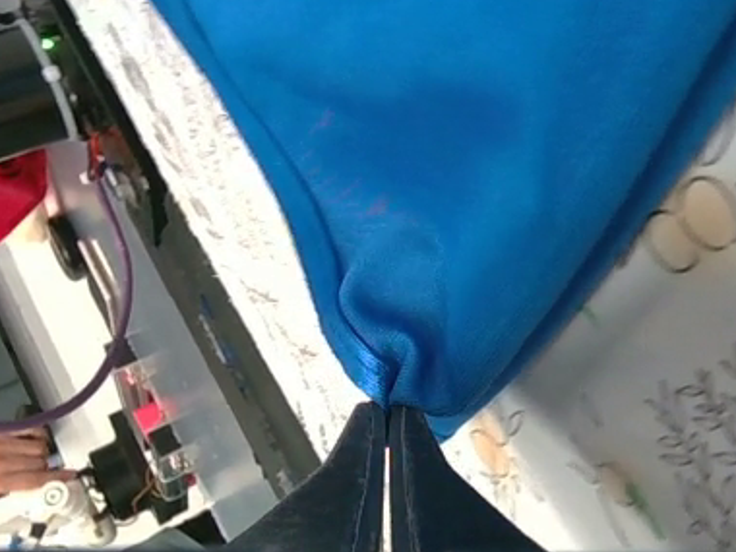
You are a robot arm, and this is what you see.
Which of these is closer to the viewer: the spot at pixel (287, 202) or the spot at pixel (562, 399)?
the spot at pixel (562, 399)
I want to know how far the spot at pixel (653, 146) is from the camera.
approximately 9.4 cm
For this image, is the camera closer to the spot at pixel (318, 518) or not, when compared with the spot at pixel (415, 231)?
yes
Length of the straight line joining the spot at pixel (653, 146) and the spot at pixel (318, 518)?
approximately 6.1 cm
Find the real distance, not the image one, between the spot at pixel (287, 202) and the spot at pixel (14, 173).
approximately 66.3 cm
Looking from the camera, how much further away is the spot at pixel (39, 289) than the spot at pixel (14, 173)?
approximately 157.3 cm
